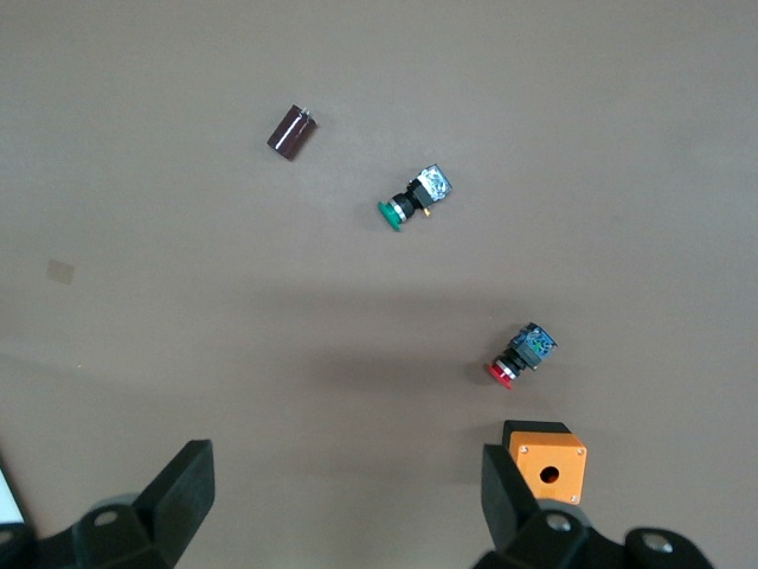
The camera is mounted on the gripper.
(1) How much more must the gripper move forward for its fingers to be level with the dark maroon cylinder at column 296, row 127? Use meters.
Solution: 0.350 meters from the fingertips.
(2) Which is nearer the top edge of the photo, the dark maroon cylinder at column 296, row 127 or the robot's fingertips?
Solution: The dark maroon cylinder at column 296, row 127 is closer to the top edge than the robot's fingertips.
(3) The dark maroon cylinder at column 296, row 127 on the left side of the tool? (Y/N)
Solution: Y.
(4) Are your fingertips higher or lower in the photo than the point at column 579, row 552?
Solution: The fingertips are higher in the photo.
